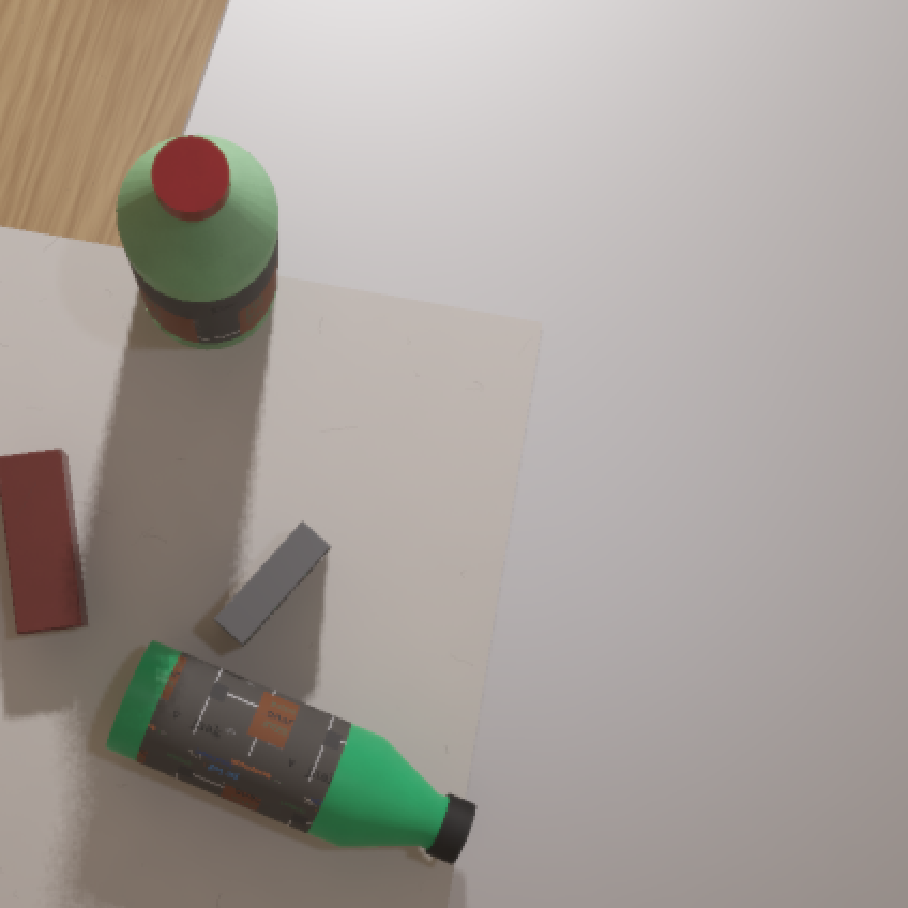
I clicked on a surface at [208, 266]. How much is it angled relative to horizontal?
59°
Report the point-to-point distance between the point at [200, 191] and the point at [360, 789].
27 centimeters
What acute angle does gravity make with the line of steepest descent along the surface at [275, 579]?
90°
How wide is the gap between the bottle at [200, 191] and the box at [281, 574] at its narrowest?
10 centimeters
